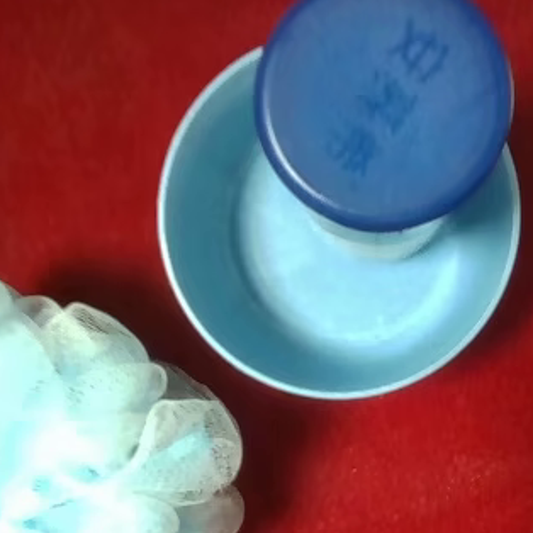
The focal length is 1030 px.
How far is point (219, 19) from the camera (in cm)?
36.6
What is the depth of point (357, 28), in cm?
19.3
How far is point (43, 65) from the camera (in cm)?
37.0
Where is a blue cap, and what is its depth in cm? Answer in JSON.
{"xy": [382, 75], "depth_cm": 19.4}
